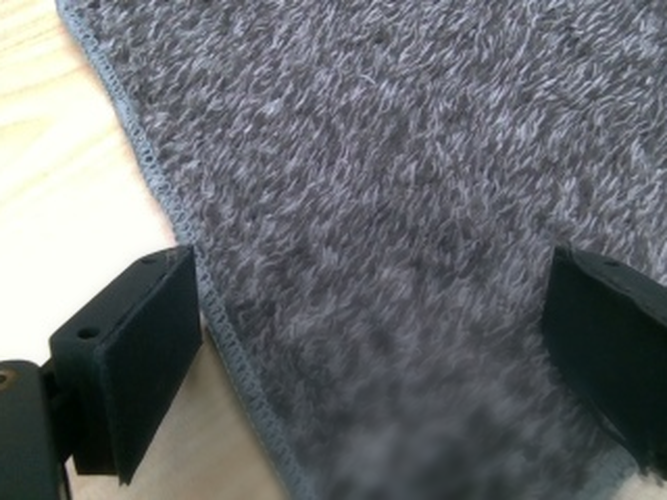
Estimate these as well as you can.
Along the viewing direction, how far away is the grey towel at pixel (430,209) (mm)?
99 mm

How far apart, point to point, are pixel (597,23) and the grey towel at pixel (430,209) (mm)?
80 mm

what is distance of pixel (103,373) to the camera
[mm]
62 mm

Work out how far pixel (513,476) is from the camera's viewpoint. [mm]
80 mm

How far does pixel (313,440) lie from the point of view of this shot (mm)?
83 mm

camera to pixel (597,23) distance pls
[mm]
126 mm

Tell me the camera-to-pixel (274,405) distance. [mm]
99 mm

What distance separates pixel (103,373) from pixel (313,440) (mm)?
39 mm

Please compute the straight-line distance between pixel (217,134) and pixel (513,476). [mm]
96 mm

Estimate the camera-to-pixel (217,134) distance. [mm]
110 mm

